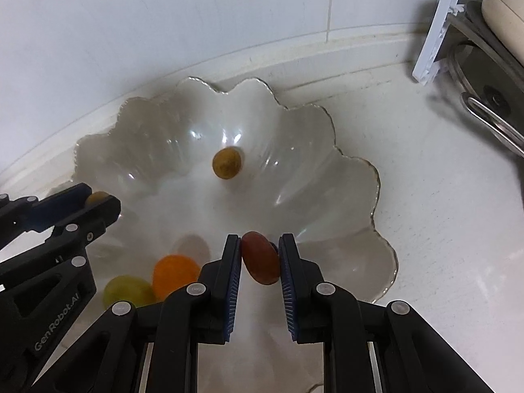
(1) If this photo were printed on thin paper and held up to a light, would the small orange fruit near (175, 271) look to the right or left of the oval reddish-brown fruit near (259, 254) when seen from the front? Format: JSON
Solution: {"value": "left"}
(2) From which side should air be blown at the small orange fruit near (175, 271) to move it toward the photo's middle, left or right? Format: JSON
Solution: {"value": "left"}
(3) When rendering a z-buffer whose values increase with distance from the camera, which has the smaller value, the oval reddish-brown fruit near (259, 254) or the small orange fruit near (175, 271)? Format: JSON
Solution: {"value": "the oval reddish-brown fruit"}
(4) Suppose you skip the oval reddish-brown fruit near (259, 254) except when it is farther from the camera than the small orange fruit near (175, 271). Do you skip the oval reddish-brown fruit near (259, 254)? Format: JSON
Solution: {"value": "yes"}
